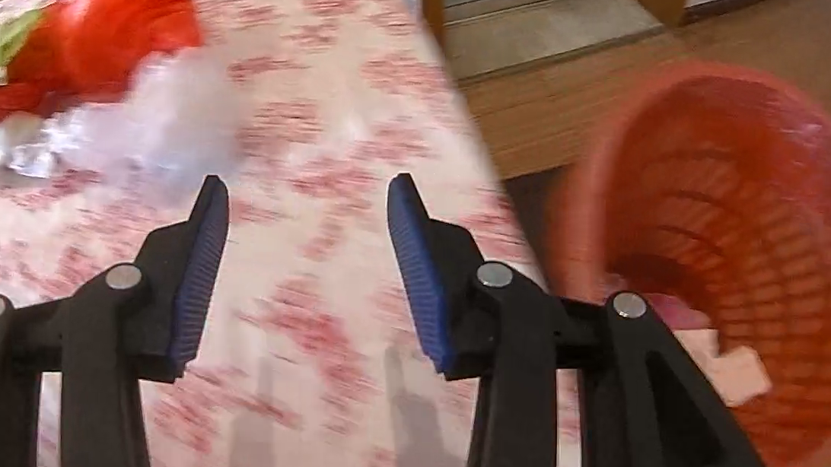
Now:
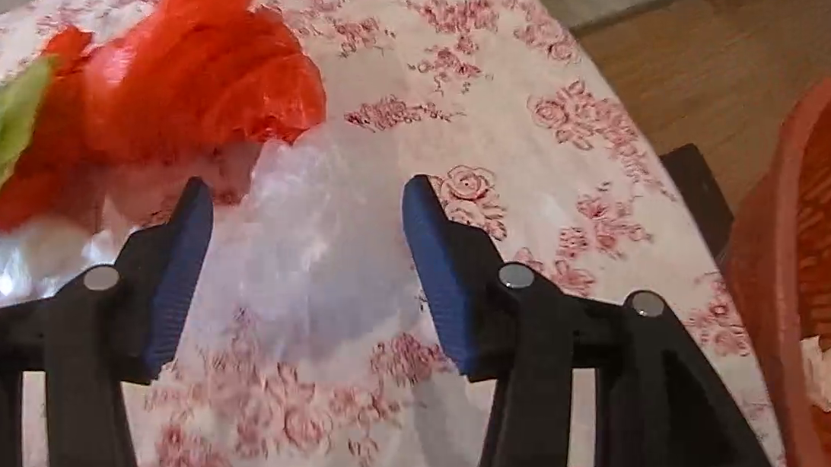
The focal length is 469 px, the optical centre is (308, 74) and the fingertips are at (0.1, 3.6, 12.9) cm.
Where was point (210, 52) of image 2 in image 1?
[138, 9]
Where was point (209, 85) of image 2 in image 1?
[134, 30]
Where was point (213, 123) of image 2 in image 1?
[134, 53]
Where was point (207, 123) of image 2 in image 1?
[131, 54]
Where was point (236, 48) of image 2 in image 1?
[155, 7]
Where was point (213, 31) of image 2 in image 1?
out of view
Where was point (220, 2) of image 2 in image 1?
out of view
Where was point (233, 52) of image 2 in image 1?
[152, 9]
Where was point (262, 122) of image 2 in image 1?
[160, 51]
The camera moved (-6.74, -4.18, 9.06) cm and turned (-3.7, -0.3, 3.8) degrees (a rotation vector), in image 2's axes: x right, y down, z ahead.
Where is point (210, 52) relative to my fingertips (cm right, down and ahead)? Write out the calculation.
In image 1: (138, 9)
Lens distortion: too large to triangulate
Depth ≈ 17.5 cm
Right of the camera = (x − centre x) × depth ÷ focal length = (210 − 308) × 17.5 ÷ 469 = -3.7 cm
Down from the camera = (y − centre y) × depth ÷ focal length = (52 − 74) × 17.5 ÷ 469 = -0.8 cm
From the fingertips = (right, down, depth) − fingertips = (-3.7, -0.8, 17.5) − (0.1, 3.6, 12.9) = (-3.8, -4.4, 4.6) cm
Would closing now pinch that exact spot? no
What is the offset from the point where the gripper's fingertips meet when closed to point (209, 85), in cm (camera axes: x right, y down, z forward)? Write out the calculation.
In image 1: (134, 30)
Lens distortion: too large to triangulate
Depth ≈ 17.3 cm
Right of the camera = (x − centre x) × depth ÷ focal length = (209 − 308) × 17.3 ÷ 469 = -3.7 cm
Down from the camera = (y − centre y) × depth ÷ focal length = (85 − 74) × 17.3 ÷ 469 = 0.4 cm
From the fingertips = (right, down, depth) − fingertips = (-3.7, 0.4, 17.3) − (0.1, 3.6, 12.9) = (-3.8, -3.2, 4.4) cm
Would closing now pinch that exact spot? no
